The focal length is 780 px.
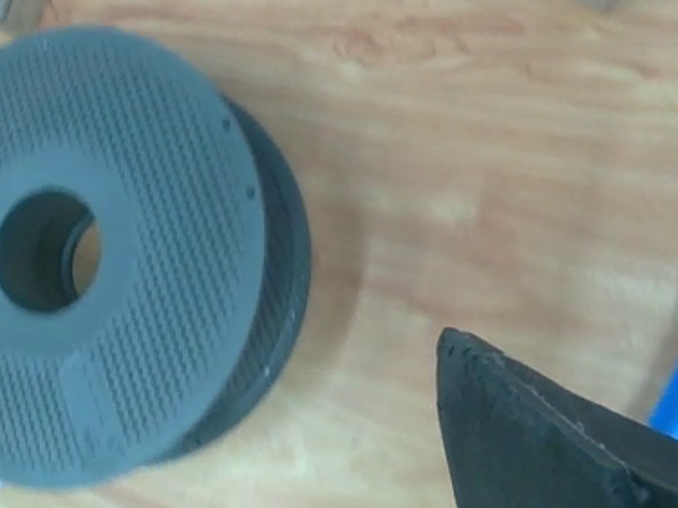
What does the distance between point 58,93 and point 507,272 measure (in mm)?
206

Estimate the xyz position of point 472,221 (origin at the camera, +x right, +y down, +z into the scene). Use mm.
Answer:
(55, -14, 344)

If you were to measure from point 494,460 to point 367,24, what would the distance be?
0.933ft

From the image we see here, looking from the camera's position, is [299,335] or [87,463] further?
[299,335]

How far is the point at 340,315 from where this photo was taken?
352mm

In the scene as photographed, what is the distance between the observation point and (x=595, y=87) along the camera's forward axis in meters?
0.339

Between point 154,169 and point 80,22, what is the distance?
0.146 m

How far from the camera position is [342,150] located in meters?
0.361

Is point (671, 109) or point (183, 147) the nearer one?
point (183, 147)

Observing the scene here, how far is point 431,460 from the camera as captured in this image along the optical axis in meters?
0.336

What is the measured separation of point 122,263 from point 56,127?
6.9 centimetres

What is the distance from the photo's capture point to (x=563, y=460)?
0.093 metres

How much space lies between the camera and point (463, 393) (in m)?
0.130

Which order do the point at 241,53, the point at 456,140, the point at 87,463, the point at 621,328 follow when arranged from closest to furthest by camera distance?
the point at 87,463, the point at 621,328, the point at 456,140, the point at 241,53

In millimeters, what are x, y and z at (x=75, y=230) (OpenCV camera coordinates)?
(-126, -11, 357)

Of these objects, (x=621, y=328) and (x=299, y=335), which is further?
(x=299, y=335)

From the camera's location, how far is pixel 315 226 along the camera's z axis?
359 mm

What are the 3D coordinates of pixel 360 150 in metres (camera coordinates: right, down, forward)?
(0.009, -0.047, 0.359)

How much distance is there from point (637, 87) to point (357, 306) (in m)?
0.146

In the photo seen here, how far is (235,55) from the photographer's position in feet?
1.242

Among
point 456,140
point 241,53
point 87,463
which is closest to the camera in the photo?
point 87,463

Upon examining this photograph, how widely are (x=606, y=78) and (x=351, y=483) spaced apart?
20.1 cm

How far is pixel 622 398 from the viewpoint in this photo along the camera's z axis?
0.323 meters
